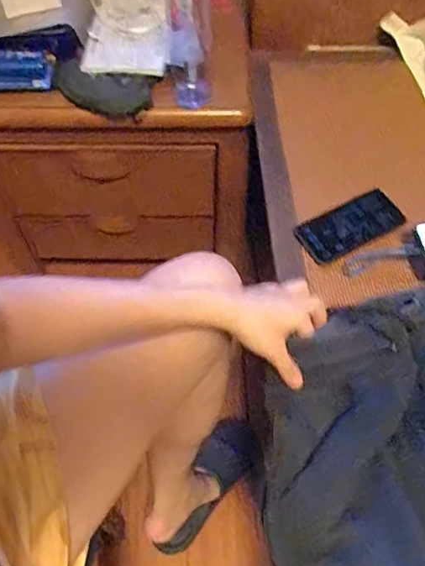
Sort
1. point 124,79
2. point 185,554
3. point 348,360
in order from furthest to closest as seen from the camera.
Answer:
point 185,554, point 124,79, point 348,360

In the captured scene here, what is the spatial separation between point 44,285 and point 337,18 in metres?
0.825

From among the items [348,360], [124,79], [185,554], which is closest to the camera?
[348,360]

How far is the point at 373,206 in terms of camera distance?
734 mm

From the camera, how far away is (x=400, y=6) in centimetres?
93.6

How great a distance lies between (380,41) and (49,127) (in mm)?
633

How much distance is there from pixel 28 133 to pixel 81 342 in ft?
1.779

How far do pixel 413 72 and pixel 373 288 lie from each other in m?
0.519

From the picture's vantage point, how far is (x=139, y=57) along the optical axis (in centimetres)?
78.9

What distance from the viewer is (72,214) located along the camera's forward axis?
3.297 feet

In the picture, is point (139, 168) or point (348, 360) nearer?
point (348, 360)

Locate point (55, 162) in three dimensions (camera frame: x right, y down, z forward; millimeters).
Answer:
(-277, -213, 879)

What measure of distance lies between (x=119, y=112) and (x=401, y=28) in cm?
54.7

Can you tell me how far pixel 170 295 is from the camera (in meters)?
0.444

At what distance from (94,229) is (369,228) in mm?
569

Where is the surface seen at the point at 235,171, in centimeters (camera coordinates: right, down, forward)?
(4.1, -20.2, 91.1)

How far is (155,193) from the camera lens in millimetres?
965

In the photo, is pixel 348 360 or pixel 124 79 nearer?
pixel 348 360

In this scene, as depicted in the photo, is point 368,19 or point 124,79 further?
point 368,19

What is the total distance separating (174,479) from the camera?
0.754m

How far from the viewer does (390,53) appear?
3.175ft

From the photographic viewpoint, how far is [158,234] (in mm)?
1058

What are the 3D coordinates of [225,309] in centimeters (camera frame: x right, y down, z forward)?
(1.2, 2.4, 46.3)
